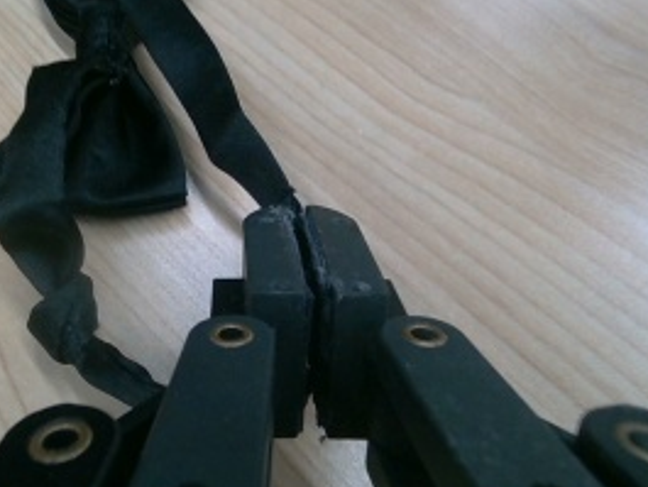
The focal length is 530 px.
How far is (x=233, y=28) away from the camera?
161 mm

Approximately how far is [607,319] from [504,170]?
4.3 centimetres

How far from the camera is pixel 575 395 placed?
0.382 feet

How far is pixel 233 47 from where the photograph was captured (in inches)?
6.16

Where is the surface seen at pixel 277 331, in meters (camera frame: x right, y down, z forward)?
(-0.007, 0.013, 0.078)

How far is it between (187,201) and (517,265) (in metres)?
0.078

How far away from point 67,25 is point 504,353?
0.481 feet

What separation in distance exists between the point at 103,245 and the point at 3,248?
22 mm

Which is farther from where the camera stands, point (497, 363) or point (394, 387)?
point (497, 363)

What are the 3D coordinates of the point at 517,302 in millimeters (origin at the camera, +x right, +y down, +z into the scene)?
(42, 13, 126)

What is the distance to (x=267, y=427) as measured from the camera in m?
0.056

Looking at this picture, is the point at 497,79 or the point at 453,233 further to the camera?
the point at 497,79

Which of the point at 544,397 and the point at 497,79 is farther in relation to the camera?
the point at 497,79

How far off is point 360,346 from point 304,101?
0.292 feet

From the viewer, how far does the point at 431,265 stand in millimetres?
127

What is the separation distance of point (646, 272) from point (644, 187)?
0.027 m

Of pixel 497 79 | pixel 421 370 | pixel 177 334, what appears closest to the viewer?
pixel 421 370

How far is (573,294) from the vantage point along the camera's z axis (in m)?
0.129

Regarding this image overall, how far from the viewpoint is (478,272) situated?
0.128 m

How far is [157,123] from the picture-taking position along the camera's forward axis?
11.9 centimetres

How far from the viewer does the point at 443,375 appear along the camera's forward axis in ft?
0.217

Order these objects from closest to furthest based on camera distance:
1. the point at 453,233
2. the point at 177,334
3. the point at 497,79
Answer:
the point at 177,334, the point at 453,233, the point at 497,79

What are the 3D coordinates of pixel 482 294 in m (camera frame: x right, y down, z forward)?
(0.035, 0.011, 0.125)
